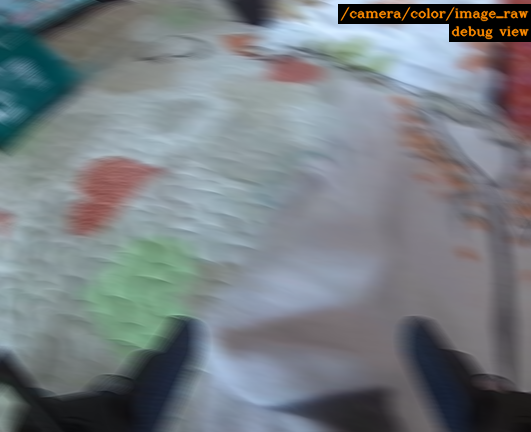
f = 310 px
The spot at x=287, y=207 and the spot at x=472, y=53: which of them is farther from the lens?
Comparing the spot at x=287, y=207 with the spot at x=472, y=53, the object at greater depth is the spot at x=472, y=53.
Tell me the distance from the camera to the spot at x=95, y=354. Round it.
The z-distance from the camera to the spot at x=95, y=354 is 17 centimeters.
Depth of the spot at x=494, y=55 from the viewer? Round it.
The spot at x=494, y=55 appears at a camera distance of 40 centimeters.
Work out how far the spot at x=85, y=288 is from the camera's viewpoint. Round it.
The z-distance from the camera to the spot at x=85, y=288 is 19 centimeters.
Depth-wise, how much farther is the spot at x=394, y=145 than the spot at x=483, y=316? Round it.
Taking the spot at x=483, y=316 as the reference, the spot at x=394, y=145 is farther away by 14 centimeters.
